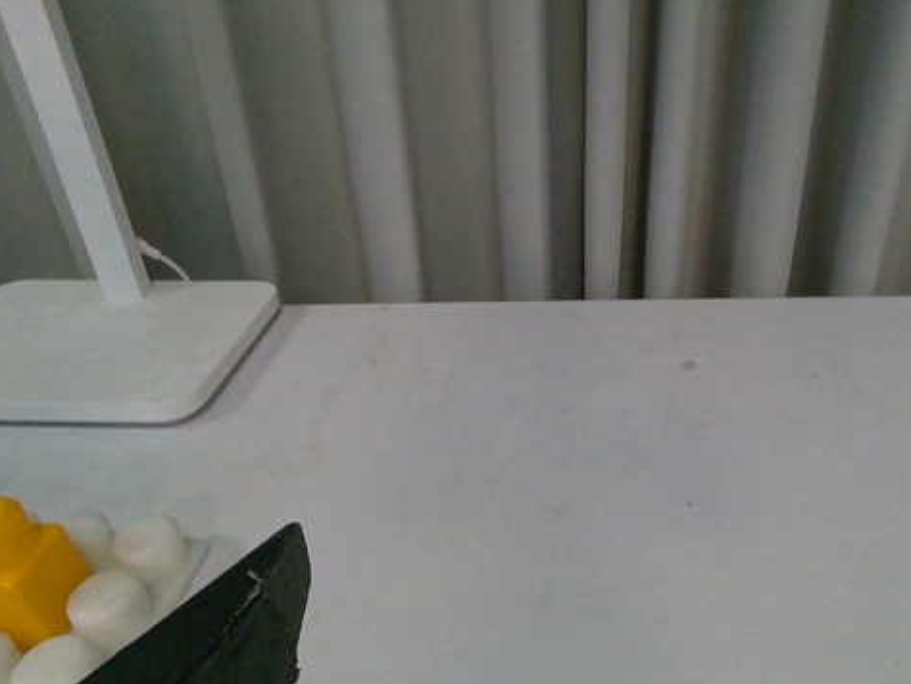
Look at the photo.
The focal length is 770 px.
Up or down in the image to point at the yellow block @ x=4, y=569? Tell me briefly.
Down, in the image.
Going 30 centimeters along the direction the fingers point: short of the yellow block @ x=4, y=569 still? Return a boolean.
false
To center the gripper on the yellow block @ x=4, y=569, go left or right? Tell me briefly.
Left, I think.
